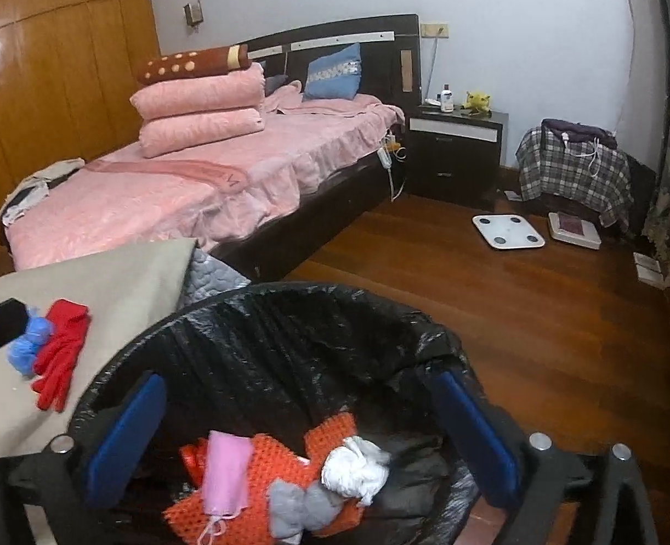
| the pink face mask at pixel <223, 472> depth (from camera) | 25.2cm. |
| the spot at pixel <520, 286> distance from viewpoint | 111.3cm. |
| the black plastic bag at pixel <278, 335> depth from viewpoint | 35.6cm. |
| depth to the red knitted glove at pixel <62, 352> | 28.2cm. |
| the spot at pixel <271, 101> z-depth | 199.2cm. |
| depth of the crumpled blue plastic wad at pixel <29, 341> | 27.4cm. |
| estimated 3D distance, the crumpled white rag at pixel <355, 467> to the spot at pixel <271, 101> | 221.0cm. |
| the crumpled white rag at pixel <355, 467> z-depth | 24.7cm. |
